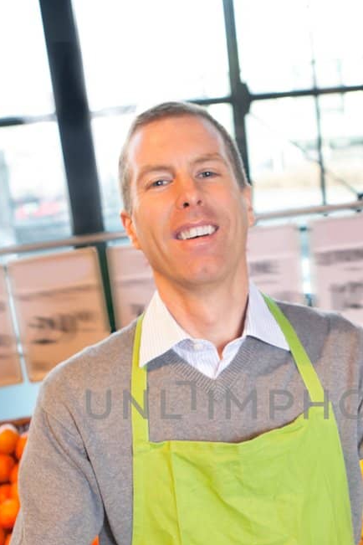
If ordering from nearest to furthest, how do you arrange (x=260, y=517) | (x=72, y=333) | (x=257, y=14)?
(x=260, y=517) < (x=72, y=333) < (x=257, y=14)

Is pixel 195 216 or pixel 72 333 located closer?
pixel 195 216

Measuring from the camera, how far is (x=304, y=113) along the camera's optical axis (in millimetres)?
5582

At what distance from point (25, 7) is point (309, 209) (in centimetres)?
250

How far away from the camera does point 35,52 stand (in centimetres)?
476

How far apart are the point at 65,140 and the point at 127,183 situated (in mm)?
2473

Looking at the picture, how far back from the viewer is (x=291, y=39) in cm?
558

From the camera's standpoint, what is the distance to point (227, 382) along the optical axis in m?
1.59

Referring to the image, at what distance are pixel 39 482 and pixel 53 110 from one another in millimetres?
3515

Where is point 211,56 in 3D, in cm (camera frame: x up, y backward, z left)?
(132, -534, -20)

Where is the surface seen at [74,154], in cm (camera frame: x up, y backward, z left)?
(55, -414, 50)

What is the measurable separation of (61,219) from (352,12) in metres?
2.46

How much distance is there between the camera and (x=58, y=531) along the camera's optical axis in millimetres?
1448

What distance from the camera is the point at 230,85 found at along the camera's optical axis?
5151 millimetres

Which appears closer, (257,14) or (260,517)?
(260,517)

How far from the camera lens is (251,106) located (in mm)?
5308

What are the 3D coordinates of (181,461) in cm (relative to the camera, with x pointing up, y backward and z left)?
(-36, -150, 0)

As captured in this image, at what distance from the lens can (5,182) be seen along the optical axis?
512 centimetres

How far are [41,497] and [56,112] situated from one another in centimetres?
284

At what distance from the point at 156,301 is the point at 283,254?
1161mm

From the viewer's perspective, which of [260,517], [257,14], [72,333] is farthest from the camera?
[257,14]

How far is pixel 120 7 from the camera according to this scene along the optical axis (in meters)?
5.28

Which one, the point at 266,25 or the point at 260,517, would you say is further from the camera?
the point at 266,25
